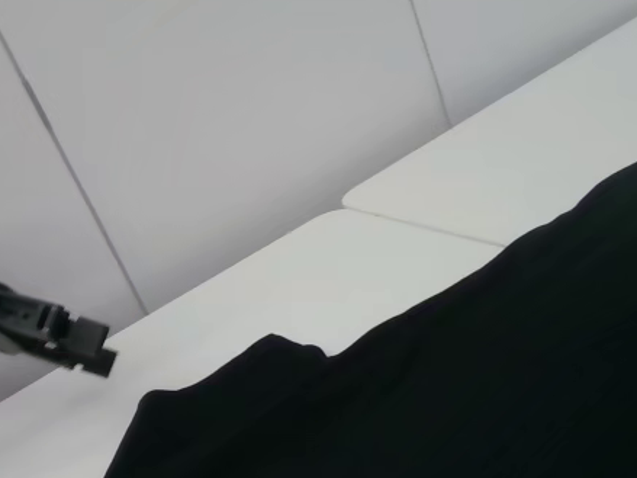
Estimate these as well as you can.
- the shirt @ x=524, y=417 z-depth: 46.0 cm
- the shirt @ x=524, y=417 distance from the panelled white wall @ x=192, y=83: 48.8 cm
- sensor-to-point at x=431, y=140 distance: 95.4 cm
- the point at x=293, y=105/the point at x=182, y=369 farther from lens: the point at x=293, y=105
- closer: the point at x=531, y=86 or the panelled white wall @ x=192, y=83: the panelled white wall @ x=192, y=83
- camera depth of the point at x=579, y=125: 80.2 cm
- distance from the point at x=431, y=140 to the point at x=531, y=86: 11.9 cm
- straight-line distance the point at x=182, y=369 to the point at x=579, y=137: 39.7 cm
